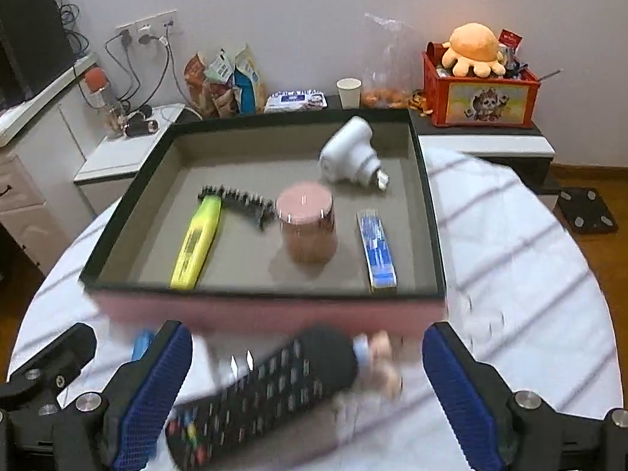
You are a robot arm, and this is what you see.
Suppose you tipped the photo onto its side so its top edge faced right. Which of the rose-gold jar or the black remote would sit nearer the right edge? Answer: The rose-gold jar.
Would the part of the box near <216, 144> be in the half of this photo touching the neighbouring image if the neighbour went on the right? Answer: No.
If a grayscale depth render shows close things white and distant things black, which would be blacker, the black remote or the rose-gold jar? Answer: The rose-gold jar.
